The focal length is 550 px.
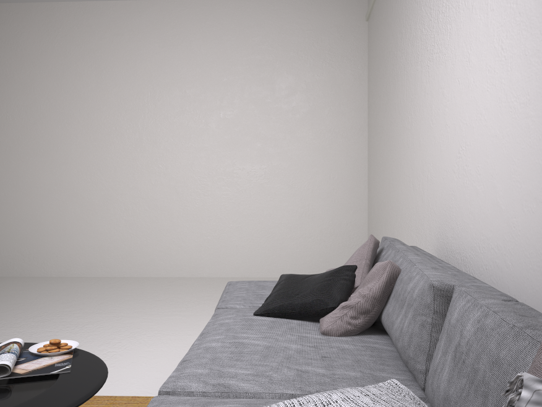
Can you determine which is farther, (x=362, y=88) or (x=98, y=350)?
(x=362, y=88)

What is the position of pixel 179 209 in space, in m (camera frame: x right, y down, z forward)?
(-1.07, 0.07, 6.41)

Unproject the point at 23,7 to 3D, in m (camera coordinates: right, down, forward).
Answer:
(-2.89, -2.29, 6.46)

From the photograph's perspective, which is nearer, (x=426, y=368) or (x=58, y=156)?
(x=426, y=368)

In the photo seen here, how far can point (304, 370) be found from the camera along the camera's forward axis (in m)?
1.75

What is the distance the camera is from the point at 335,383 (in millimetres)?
1670

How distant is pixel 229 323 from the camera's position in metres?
2.33

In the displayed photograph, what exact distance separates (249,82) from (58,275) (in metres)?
3.20

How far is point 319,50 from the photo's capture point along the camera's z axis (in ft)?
20.5

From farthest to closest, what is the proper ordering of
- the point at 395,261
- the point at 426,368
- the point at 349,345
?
the point at 395,261
the point at 349,345
the point at 426,368

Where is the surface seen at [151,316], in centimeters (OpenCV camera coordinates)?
(-97, 92, 445)

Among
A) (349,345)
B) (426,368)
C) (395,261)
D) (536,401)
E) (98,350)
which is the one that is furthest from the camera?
(98,350)

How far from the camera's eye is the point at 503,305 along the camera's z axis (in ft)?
4.28

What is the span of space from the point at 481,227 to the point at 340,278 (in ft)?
2.11

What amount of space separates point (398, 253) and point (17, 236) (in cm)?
547

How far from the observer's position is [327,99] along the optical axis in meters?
6.27

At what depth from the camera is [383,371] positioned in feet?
5.75

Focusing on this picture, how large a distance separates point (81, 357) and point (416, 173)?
93.2 inches

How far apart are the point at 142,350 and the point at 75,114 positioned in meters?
3.83

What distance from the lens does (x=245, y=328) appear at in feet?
7.28

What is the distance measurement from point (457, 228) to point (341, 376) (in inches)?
44.9

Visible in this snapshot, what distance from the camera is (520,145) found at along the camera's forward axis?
1.80 m

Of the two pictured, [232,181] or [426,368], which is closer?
[426,368]
